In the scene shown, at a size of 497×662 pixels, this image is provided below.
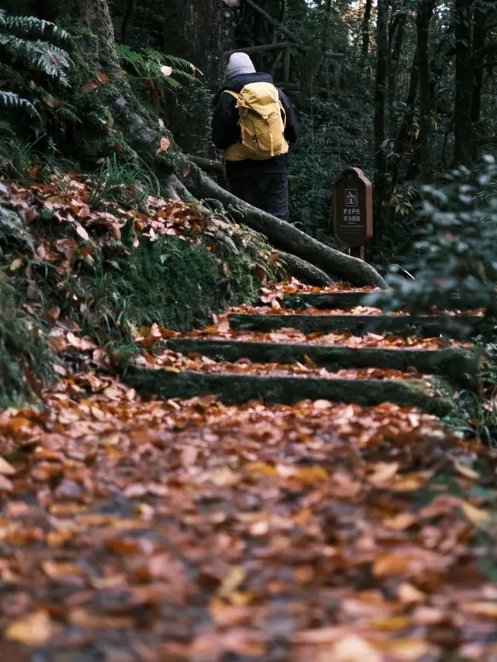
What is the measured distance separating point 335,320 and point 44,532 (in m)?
3.81

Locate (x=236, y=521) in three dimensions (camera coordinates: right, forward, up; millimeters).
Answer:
(-38, 2760, -607)

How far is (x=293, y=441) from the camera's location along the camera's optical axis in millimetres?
3750

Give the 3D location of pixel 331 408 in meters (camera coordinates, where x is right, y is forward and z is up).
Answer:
(0.43, 4.51, -0.40)

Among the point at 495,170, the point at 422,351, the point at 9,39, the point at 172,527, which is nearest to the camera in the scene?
the point at 172,527

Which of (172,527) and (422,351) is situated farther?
(422,351)

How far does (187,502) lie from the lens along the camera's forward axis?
293 centimetres

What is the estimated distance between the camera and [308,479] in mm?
3148

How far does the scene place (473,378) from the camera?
495 centimetres

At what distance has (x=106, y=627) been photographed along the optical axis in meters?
2.05

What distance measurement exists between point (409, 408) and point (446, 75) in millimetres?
13600

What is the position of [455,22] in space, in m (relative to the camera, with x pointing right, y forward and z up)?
(2.99, 12.55, 4.46)

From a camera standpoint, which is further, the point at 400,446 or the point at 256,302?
the point at 256,302

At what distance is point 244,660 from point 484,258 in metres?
2.30

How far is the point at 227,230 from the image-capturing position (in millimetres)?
7152

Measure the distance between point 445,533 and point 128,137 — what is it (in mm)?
5758

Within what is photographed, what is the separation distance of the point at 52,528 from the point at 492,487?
1549 millimetres

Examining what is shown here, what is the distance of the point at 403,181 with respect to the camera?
15.8m

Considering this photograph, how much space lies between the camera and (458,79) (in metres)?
12.8

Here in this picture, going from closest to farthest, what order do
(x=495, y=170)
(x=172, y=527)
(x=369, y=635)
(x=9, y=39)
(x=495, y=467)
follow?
(x=369, y=635) → (x=172, y=527) → (x=495, y=467) → (x=495, y=170) → (x=9, y=39)

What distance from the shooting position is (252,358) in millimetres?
5586

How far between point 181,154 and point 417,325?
3041 mm

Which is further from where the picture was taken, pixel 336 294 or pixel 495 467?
pixel 336 294
